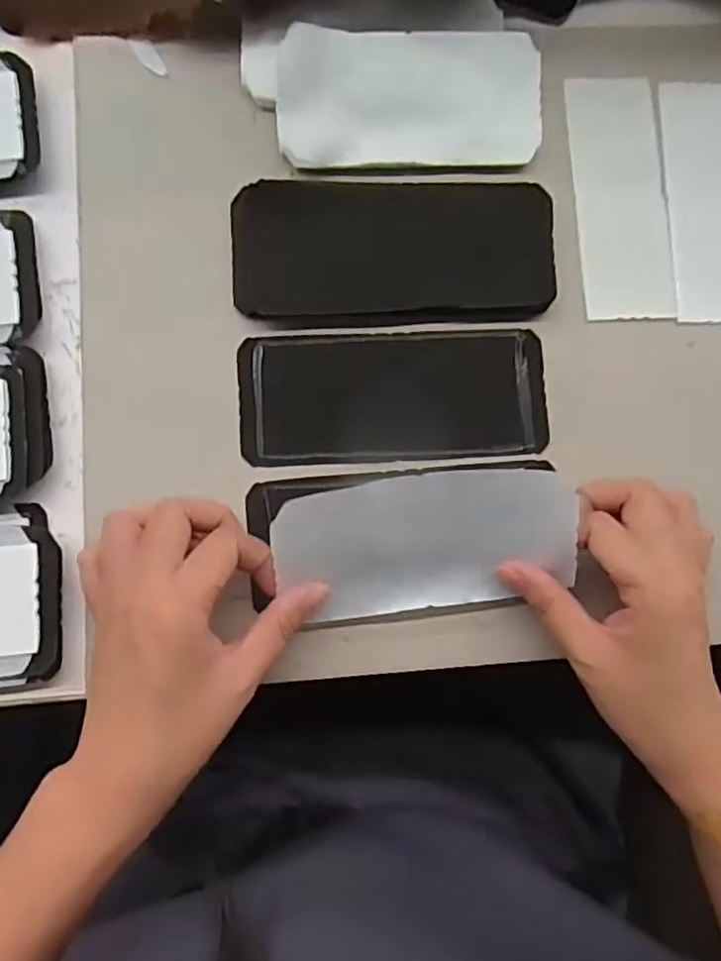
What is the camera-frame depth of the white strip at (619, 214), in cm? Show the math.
Edges: (607, 78), (632, 320)
Real span across the view ≈ 14.0 cm
Span in the image = √((632 - 607)² + (320 - 78)²) = 243 px
Focal length ≈ 660 px
Depth = focal length × real span / span in the image = 660 × 14.0 / 243 = 38.0 cm
